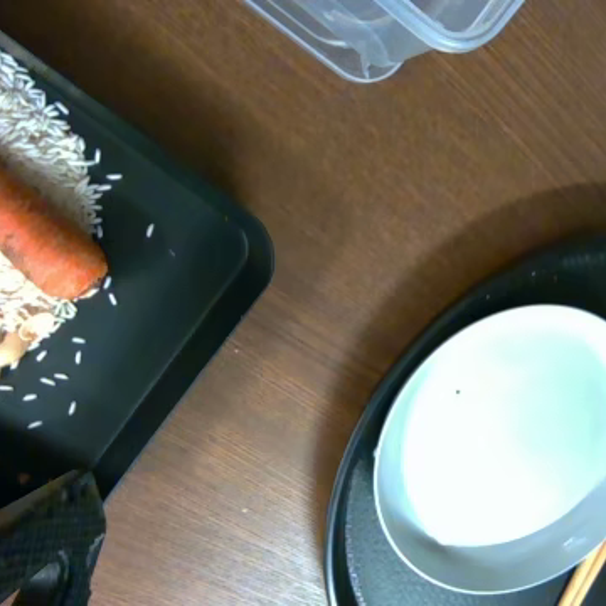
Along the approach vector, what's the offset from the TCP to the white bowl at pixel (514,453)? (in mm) ~198 mm
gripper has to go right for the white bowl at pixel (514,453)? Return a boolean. true
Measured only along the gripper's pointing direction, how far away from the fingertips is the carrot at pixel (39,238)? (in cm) ~14.3 cm
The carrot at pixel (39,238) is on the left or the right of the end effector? left
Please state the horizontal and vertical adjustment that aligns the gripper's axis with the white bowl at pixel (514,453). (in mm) right by 90 mm, down by 165 mm
